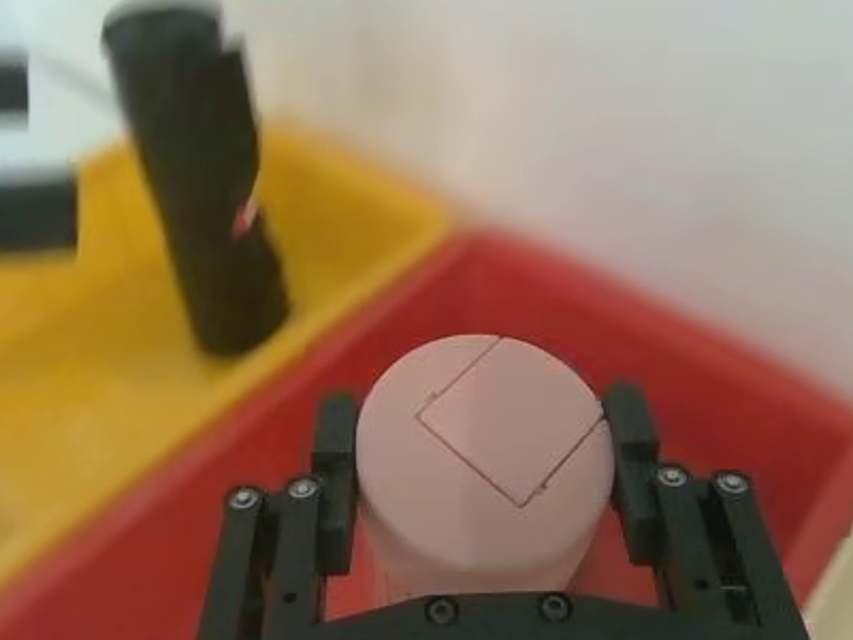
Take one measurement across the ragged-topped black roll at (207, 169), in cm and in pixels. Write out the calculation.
Real span ≈ 4.0 cm
Edges: (149, 188), (259, 154)
Span in pixels = √((259 − 149)² + (188 − 154)²) = 115 px
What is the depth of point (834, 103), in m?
0.273
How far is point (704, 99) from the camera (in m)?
0.303
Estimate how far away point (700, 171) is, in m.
0.316
